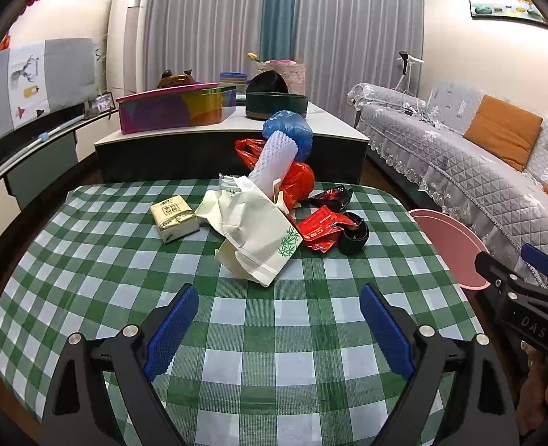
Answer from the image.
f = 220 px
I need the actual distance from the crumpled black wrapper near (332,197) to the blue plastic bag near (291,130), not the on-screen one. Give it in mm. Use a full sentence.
The real-world distance between the crumpled black wrapper near (332,197) and the blue plastic bag near (291,130) is approximately 123 mm.

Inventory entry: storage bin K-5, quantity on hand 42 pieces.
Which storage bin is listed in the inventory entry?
The storage bin listed is K-5.

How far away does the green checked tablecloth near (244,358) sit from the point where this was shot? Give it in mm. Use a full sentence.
The estimated depth of the green checked tablecloth near (244,358) from the camera is 162 mm.

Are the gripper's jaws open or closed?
They are open.

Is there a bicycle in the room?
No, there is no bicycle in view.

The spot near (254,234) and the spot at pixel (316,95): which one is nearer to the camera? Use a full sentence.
Depth-wise, of the spot near (254,234) and the spot at pixel (316,95), the nearer is the spot near (254,234).

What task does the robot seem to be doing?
It seems to be picking up or sorting the packaging and other items piled on the table.

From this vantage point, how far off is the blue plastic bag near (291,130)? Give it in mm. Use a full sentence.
Seen from the camera, the blue plastic bag near (291,130) lies at a depth of 311 mm.

